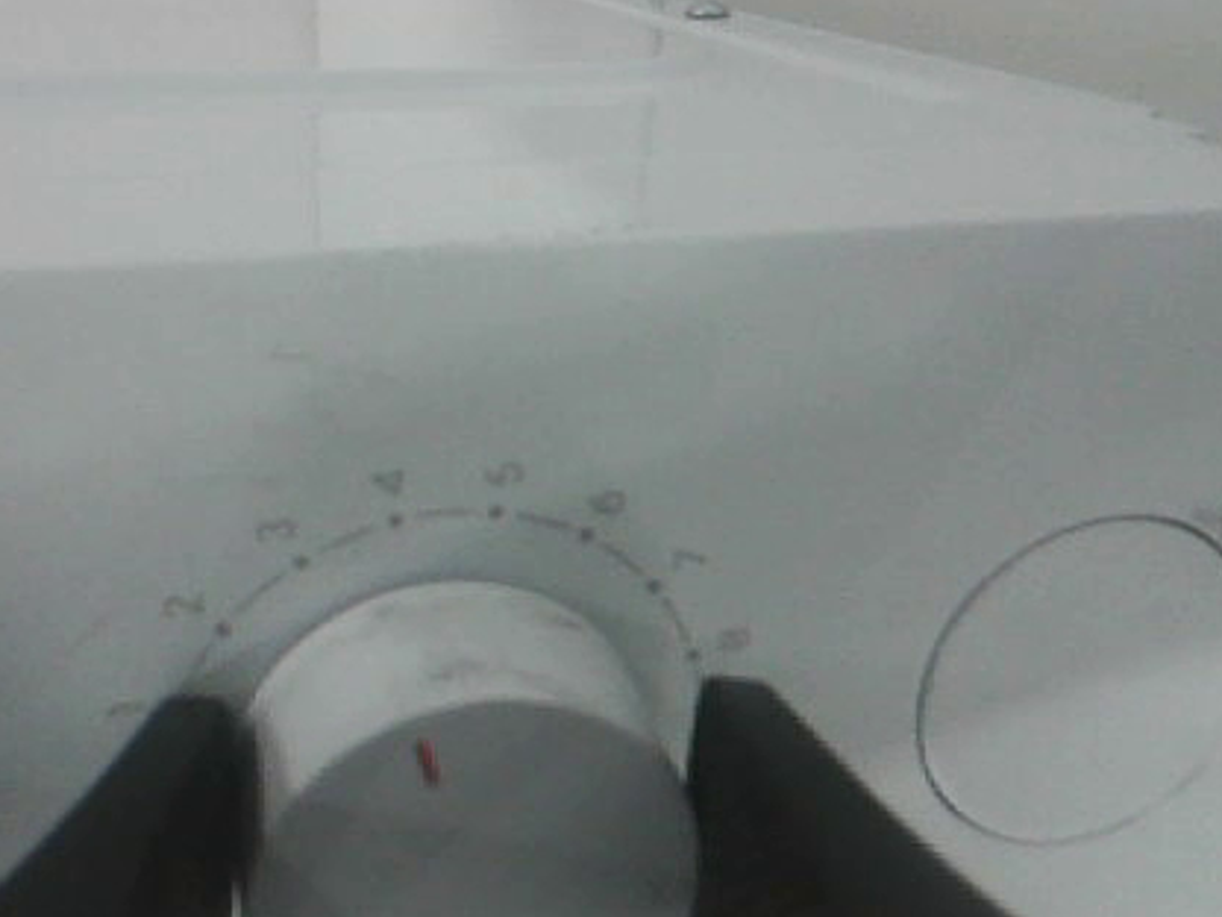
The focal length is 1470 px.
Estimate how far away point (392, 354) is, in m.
0.113
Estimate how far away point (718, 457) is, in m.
0.122
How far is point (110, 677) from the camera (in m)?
0.117
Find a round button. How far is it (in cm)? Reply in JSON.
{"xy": [1088, 674], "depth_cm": 13.8}
